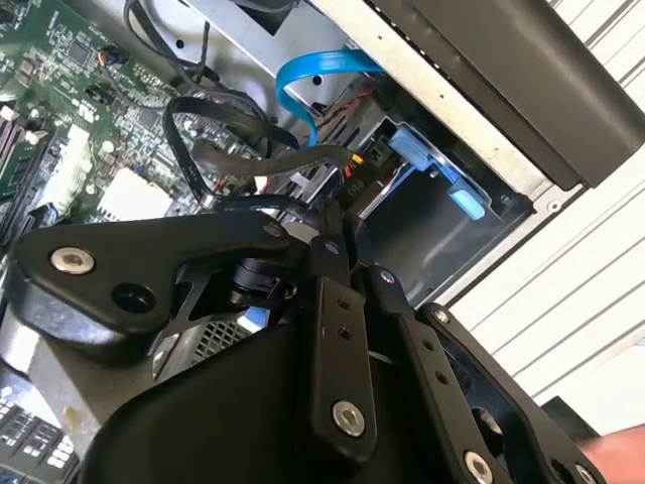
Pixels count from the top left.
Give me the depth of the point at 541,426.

9 cm

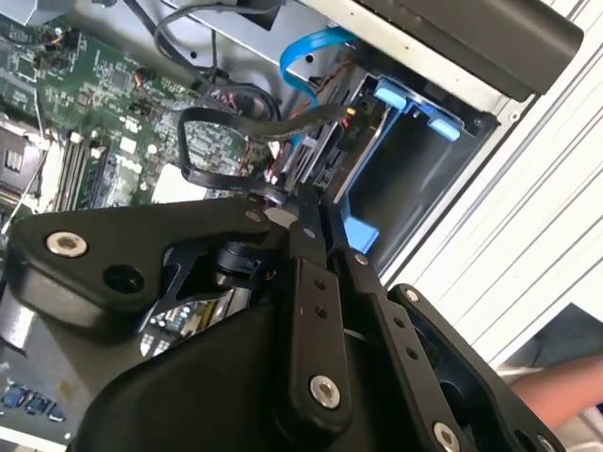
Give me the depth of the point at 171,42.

32 cm

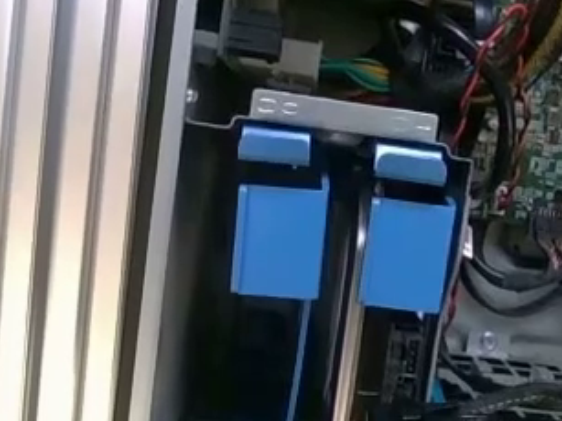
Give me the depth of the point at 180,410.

25 cm

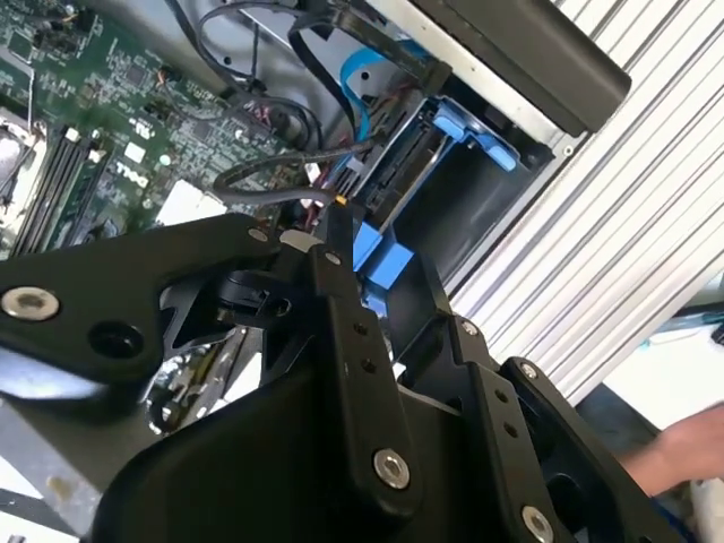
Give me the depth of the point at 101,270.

8 cm

